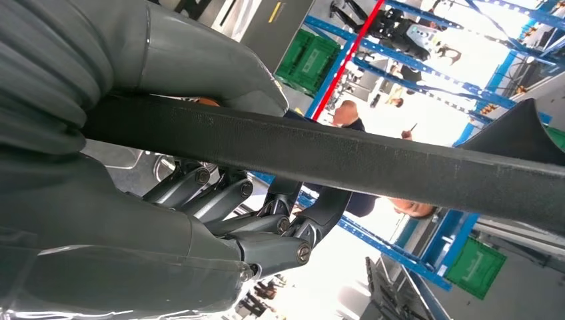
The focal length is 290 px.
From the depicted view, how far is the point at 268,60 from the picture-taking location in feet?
2.114

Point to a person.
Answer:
(350,113)
